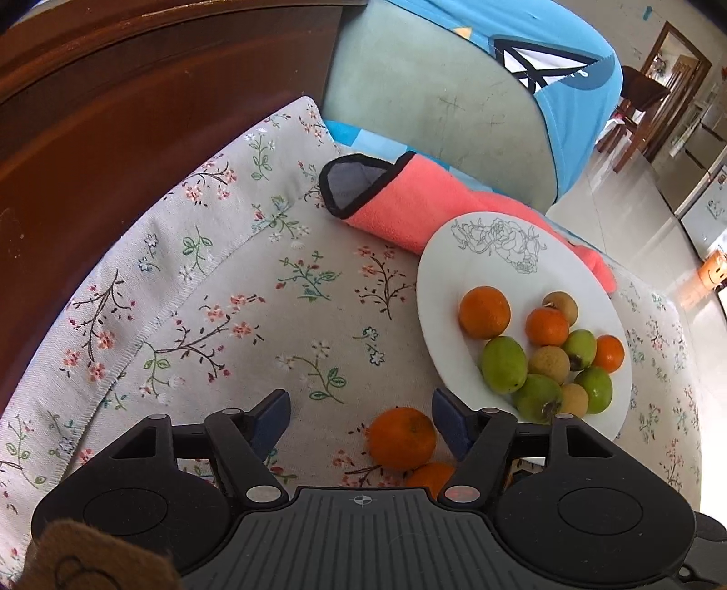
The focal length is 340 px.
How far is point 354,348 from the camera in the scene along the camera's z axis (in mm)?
194

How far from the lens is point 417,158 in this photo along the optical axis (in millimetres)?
263

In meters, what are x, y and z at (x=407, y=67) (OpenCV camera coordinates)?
(0.047, -0.271, 0.300)

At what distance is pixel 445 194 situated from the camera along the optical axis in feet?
0.843

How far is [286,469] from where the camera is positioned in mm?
148

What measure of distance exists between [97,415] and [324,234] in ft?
0.634

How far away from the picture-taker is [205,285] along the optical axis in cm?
19.5

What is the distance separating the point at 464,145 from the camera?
13.67 inches

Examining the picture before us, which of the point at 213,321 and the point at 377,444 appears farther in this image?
the point at 213,321

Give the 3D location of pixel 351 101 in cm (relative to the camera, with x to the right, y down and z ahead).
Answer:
(-1.6, -25.7, 35.2)

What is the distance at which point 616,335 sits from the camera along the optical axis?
237mm

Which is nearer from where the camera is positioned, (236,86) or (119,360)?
(119,360)

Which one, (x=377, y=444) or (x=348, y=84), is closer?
(x=377, y=444)

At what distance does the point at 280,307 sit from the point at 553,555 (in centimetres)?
18.3

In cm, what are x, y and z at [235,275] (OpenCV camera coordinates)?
(-8.2, -2.4, 20.4)

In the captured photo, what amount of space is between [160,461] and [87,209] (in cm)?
15.1

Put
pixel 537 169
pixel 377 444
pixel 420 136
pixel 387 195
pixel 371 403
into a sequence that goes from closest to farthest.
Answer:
pixel 377 444, pixel 371 403, pixel 387 195, pixel 537 169, pixel 420 136

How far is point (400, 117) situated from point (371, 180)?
6.31 inches

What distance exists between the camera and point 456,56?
0.269 meters

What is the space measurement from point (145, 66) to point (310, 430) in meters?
0.212

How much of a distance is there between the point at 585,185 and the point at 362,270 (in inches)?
66.98

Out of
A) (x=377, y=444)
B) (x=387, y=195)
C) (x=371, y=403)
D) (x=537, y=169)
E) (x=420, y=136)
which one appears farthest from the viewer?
(x=420, y=136)

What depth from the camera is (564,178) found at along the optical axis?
1.068 feet
